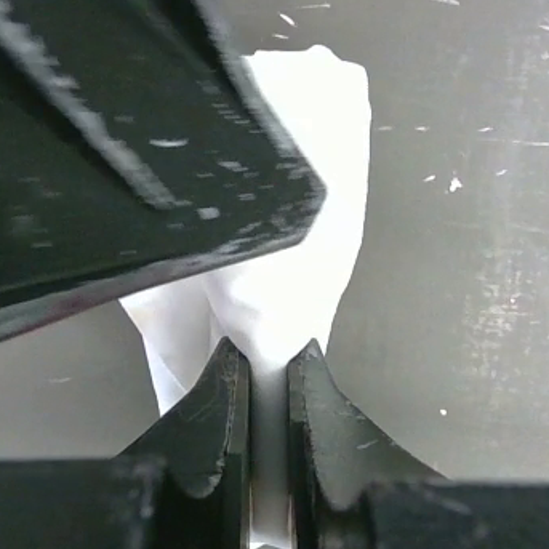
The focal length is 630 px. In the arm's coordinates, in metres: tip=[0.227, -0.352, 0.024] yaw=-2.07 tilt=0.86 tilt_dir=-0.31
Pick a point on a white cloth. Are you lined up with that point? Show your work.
White cloth: at (272, 303)
Going straight down, the gripper lands at: (282, 347)
Gap right in the picture ≈ 0.003 m
Gap up in the picture ≈ 0.013 m
Picture right, in the arm's axes = (cos(yaw), sin(yaw)) = (cos(-2.07), sin(-2.07)) = (-0.479, -0.878)
Picture up, in the arm's axes = (-sin(yaw), cos(yaw)) = (0.878, -0.479)
Move = gap right * picture right + gap up * picture up = 0.003 * (-0.479, -0.878) + 0.013 * (0.878, -0.479) = (0.010, -0.009) m
Target = tip + move = (0.227, -0.352) + (0.010, -0.009) = (0.237, -0.361) m
Length of the move = sqrt(0.010^2 + (-0.009)^2) = 0.013 m
Lined up (within 0.02 m)? 0.013 < 0.02, so yes
